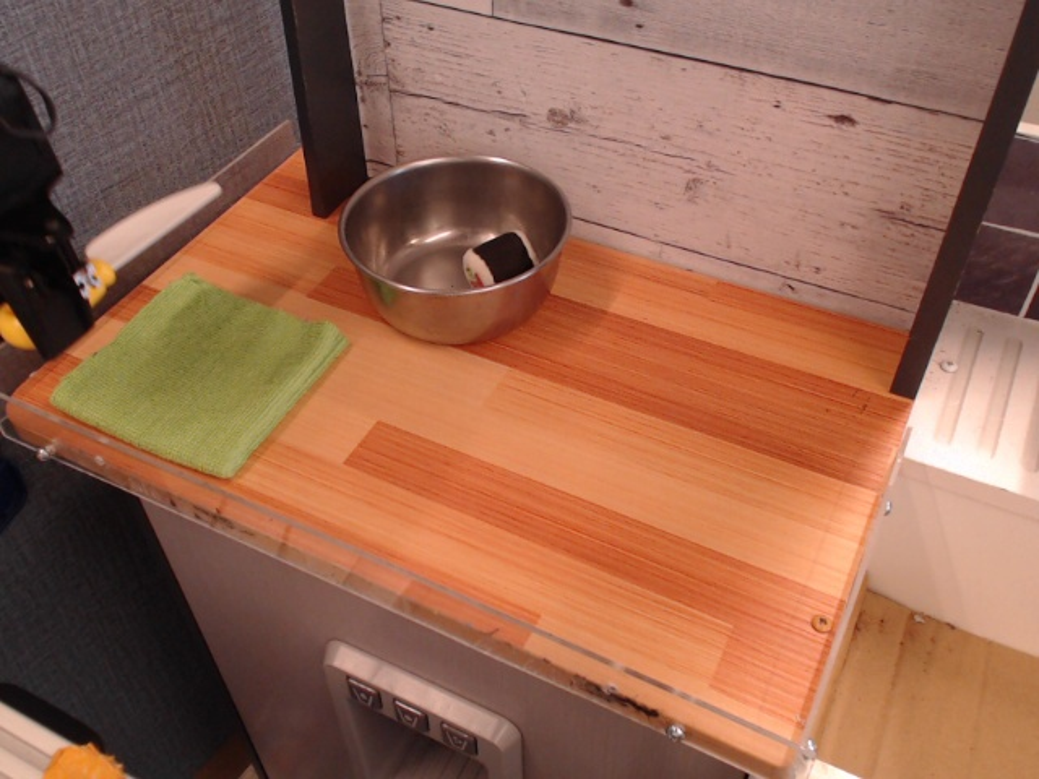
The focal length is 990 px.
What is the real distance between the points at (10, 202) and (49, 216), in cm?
2.4
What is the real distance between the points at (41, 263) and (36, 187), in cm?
3.3
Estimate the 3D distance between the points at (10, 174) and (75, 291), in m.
0.052
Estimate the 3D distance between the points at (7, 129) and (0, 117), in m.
0.005
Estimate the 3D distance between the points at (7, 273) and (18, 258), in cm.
0.7
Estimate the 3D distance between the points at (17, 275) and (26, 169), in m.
0.044
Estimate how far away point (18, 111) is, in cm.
37.8
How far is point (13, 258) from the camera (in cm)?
38.2
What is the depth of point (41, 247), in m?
0.383
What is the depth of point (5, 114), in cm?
37.3
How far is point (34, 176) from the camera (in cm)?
39.1
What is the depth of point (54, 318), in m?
0.408
